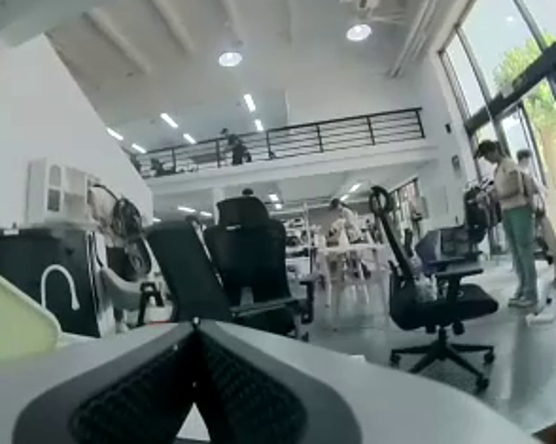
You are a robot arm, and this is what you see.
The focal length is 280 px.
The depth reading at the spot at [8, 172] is one hundred eighty-three centimetres.
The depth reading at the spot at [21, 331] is sixteen centimetres.
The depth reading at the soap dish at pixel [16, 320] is sixteen centimetres.
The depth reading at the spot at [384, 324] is two hundred seventy centimetres.
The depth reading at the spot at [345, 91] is six hundred fifty-five centimetres.
